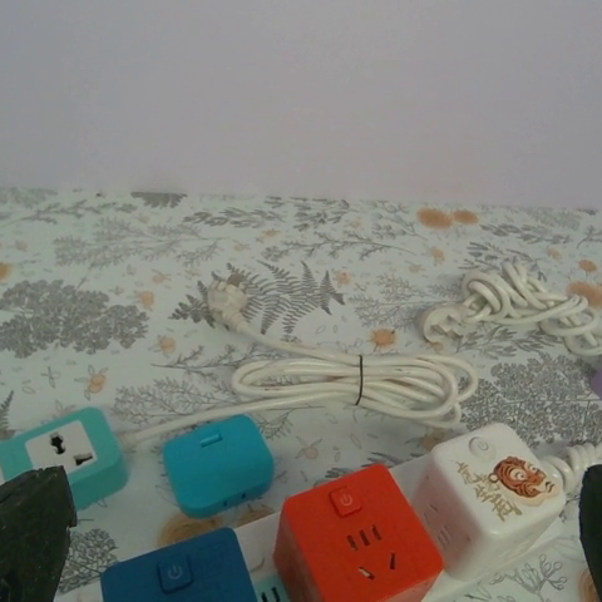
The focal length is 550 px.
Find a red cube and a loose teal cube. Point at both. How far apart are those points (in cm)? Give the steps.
Red cube: at (358, 534), depth ~ 25.1 cm
Loose teal cube: at (217, 463), depth ~ 34.9 cm
Offset across the image ~ 8.2 cm
Depth offset = 34.9 - 25.1 = 9.8 cm
Distance = sqrt(offset across the image**2 + depth offset**2) = sqrt(8.2**2 + 9.8**2) = 12.8 cm
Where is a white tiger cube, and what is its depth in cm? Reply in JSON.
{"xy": [487, 484], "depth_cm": 27.7}
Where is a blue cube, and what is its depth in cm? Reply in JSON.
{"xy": [177, 573], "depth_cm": 22.7}
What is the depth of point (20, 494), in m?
0.081
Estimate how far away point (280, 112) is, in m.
0.548
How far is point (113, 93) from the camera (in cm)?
51.8
